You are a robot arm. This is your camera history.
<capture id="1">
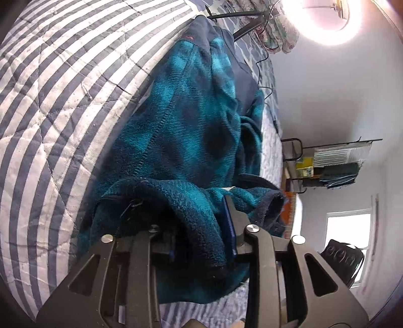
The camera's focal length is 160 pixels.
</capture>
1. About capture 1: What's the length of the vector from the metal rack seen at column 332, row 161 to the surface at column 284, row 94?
1.436 m
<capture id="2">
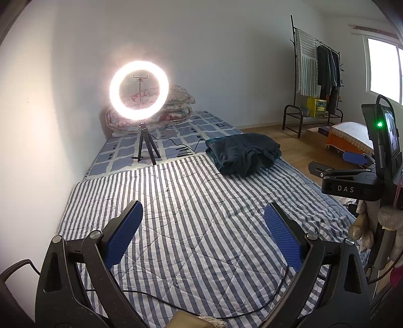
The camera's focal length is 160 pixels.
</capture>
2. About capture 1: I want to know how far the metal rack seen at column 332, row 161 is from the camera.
1.815 m
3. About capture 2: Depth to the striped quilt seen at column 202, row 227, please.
0.405 m
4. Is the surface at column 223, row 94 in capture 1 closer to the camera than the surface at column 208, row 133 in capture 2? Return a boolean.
true
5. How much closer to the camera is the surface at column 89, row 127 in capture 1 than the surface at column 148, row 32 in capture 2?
1.026 m
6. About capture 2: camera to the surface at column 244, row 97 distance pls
1.829 m
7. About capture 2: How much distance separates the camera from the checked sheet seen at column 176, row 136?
1.053 m
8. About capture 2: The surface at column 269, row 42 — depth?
1.530 m
